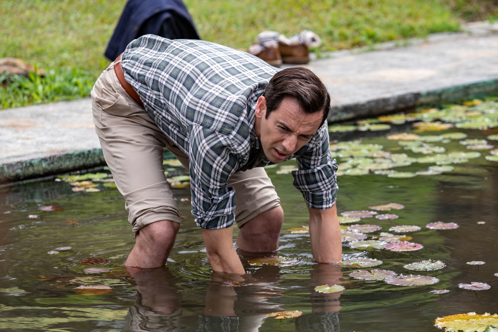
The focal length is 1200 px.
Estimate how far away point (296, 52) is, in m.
14.141
